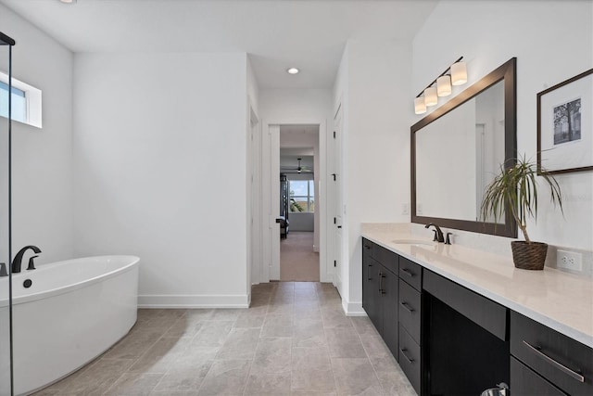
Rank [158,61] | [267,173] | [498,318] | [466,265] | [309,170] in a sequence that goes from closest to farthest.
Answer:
[498,318] < [466,265] < [158,61] < [267,173] < [309,170]

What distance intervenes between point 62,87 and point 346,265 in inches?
140

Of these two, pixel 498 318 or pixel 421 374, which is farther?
pixel 421 374

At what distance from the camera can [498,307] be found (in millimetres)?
1065

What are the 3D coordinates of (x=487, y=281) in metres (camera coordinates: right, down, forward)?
(0.78, 0.34, 1.23)

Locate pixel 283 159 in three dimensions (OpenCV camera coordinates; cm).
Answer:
(-47, -137, 1058)

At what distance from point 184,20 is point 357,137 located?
193 centimetres

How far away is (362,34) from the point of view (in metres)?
2.94

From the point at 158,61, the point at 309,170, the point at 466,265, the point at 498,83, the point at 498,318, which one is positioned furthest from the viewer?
the point at 309,170

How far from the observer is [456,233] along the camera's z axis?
7.50 feet

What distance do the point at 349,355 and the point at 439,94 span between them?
2146mm

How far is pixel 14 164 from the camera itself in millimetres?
2674

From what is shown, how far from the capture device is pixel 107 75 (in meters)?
3.35

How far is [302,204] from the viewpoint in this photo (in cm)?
1186

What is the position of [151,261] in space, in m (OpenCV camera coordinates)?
(-1.61, 0.70, 3.35)

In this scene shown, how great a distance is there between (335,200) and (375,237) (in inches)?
57.2

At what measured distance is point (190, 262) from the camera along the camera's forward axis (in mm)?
3346

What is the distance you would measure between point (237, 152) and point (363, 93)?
1.48 meters

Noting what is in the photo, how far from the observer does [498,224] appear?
1.82 m

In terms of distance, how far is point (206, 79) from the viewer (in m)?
3.36

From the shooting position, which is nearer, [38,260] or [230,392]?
[230,392]

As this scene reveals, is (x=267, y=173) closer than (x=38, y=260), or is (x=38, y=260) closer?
(x=38, y=260)

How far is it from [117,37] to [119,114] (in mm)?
774
